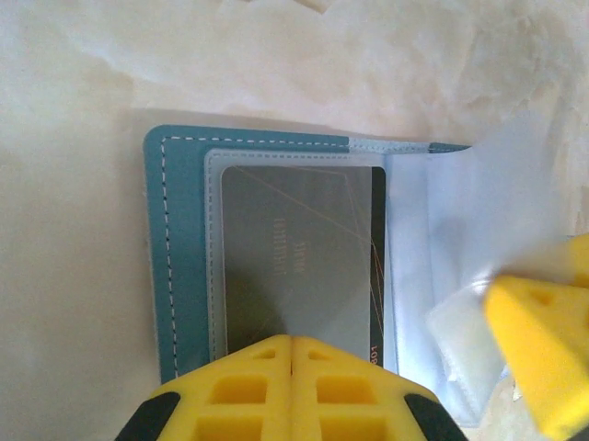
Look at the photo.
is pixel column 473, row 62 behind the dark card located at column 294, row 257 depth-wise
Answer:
yes
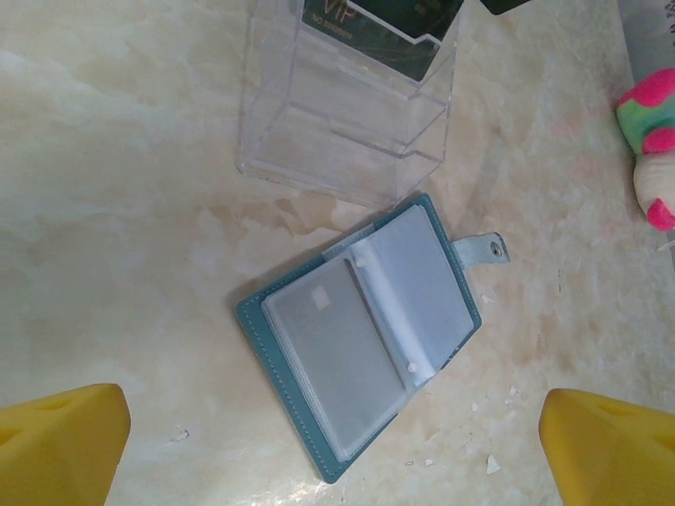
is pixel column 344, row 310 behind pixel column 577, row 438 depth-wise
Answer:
yes
